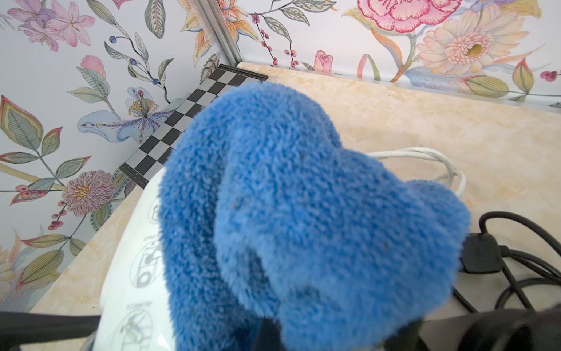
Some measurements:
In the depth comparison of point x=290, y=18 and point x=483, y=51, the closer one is point x=483, y=51.
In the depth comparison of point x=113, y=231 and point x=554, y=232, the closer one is point x=554, y=232.
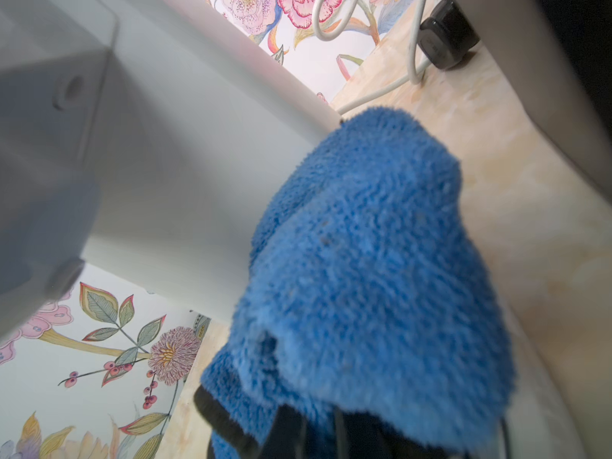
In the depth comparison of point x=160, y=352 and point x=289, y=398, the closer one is point x=289, y=398.
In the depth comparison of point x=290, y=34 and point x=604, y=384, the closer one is point x=604, y=384.
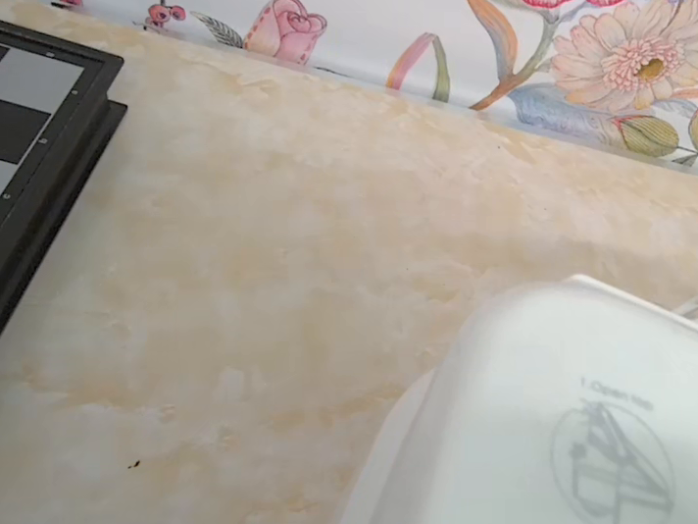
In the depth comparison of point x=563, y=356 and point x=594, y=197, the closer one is point x=563, y=356.
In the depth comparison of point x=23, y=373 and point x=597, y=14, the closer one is point x=23, y=373.
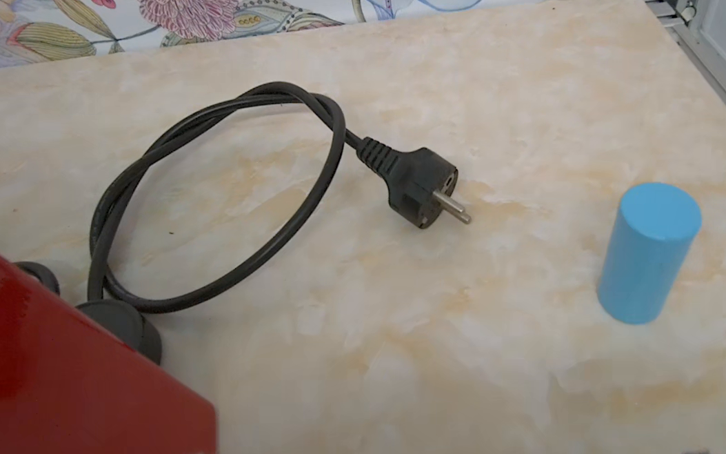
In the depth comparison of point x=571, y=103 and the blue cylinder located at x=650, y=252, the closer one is the blue cylinder located at x=650, y=252.
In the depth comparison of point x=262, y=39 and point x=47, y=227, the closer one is point x=47, y=227.
